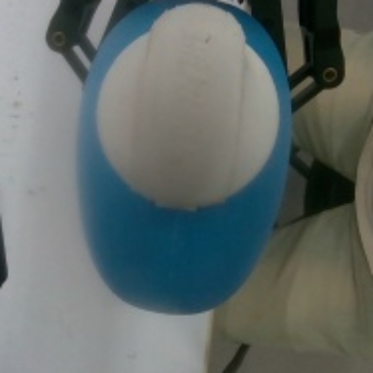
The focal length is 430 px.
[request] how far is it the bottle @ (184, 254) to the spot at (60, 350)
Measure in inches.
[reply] 12.4
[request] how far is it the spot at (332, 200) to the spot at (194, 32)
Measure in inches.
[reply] 22.7
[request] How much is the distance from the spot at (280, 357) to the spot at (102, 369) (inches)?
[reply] 30.4
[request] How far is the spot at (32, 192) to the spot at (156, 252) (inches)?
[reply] 11.5
